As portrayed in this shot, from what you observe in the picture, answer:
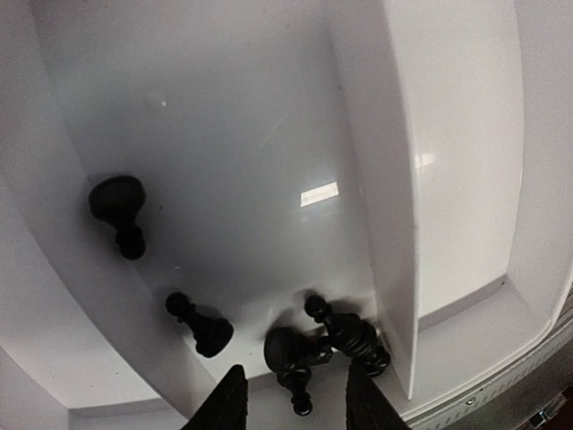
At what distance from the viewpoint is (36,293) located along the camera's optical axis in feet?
0.276

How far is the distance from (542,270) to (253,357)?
0.136m

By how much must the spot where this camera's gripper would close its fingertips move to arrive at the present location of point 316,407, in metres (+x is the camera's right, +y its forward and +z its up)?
(0.008, 0.021, -0.026)

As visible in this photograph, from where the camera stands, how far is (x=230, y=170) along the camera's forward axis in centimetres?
8.1

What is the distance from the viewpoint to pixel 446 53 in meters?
0.077

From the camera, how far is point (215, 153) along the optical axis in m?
0.079

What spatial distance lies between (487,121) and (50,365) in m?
0.214

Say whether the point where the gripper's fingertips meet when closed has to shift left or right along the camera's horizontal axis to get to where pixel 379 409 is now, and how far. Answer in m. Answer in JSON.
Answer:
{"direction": "right", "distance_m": 0.021}

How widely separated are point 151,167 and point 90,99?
0.087 ft

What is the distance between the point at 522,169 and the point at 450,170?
0.044 metres

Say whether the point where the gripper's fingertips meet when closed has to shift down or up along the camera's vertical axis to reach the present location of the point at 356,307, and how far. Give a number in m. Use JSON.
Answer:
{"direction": "up", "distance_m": 0.020}

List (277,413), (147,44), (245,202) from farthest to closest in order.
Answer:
1. (277,413)
2. (245,202)
3. (147,44)

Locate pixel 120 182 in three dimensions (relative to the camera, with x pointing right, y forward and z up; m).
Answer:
(-0.046, 0.071, 0.011)

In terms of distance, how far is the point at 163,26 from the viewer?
6.0 cm

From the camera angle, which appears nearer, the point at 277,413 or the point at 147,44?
the point at 147,44

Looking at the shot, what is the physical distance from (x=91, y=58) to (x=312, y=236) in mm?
84

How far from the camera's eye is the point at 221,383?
78 mm

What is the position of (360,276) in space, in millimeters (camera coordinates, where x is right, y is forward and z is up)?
(24, 108, -19)

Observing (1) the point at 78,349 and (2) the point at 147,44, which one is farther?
(1) the point at 78,349

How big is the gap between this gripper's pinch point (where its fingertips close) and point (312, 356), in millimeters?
18

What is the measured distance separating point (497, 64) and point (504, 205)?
6.0 cm

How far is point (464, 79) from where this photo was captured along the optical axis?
8.1 cm

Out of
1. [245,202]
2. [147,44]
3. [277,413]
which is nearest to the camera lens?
[147,44]

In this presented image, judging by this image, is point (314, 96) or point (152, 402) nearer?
point (314, 96)

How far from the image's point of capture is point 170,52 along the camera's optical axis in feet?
0.210

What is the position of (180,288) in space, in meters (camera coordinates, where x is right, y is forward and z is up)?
(-0.038, 0.095, -0.022)

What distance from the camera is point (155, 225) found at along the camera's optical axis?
0.275 feet
